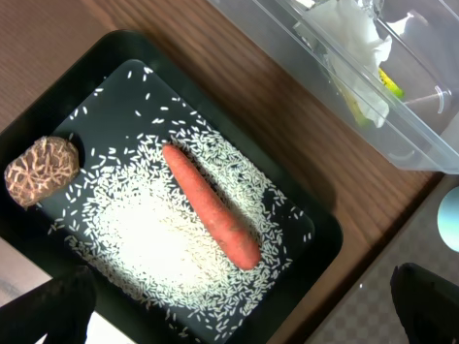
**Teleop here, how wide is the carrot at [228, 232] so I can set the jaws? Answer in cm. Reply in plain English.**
2.3 centimeters wide.

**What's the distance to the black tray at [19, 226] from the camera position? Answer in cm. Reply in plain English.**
26.4 centimeters.

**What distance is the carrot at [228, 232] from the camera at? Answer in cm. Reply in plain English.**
Looks like 27.7 centimeters.

